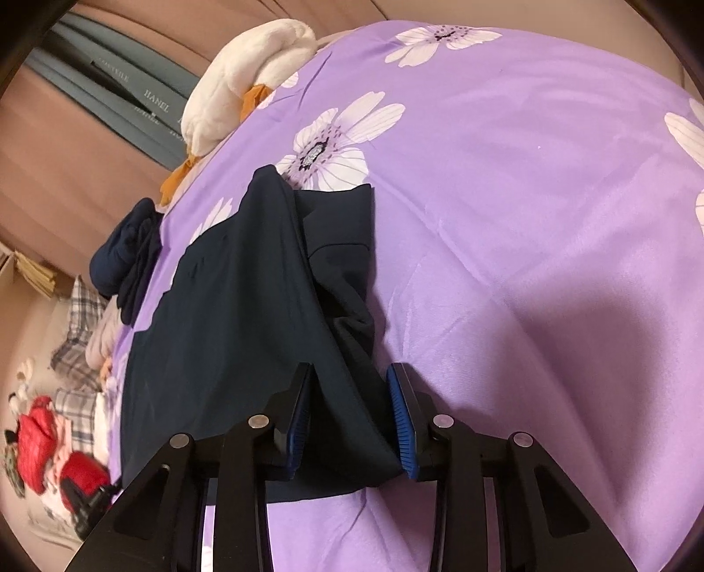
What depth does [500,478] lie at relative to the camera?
61 millimetres

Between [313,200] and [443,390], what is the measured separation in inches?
6.48

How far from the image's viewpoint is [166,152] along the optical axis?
952mm

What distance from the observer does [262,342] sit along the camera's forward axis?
13.8 cm

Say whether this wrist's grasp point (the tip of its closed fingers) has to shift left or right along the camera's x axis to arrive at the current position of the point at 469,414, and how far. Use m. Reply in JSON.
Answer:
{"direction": "right", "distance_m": 0.045}

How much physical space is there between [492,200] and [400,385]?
10.4 cm

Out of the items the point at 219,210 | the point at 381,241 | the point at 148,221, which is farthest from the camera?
the point at 148,221

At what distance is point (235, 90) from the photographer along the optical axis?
0.474 metres

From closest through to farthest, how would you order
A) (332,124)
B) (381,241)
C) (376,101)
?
(381,241) < (376,101) < (332,124)

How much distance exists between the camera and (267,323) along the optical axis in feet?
0.471

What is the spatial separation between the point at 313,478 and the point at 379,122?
0.288m

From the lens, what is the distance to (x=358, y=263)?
0.148 meters

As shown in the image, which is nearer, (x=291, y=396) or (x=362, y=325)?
(x=291, y=396)

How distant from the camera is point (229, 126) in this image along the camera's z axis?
1.903 ft

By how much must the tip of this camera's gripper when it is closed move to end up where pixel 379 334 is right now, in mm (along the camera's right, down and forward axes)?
(12, -20, 4)

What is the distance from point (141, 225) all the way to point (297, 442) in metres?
0.815

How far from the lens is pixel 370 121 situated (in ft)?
0.780

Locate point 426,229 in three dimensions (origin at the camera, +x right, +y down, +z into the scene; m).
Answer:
(0.040, -0.039, 0.141)

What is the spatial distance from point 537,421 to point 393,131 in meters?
0.234

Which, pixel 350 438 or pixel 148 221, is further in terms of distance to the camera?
pixel 148 221

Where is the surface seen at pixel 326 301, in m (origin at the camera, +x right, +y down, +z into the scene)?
(-0.013, 0.000, 0.135)

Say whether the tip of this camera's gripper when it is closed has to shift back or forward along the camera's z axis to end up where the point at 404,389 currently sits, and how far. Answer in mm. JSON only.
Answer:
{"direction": "back", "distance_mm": 37}

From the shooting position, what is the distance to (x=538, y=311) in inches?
3.54

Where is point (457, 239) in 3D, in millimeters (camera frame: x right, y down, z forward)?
(53, -31, 126)

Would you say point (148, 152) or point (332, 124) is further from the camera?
point (148, 152)

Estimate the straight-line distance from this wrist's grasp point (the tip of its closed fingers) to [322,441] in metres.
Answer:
0.040

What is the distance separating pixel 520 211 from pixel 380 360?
10.1cm
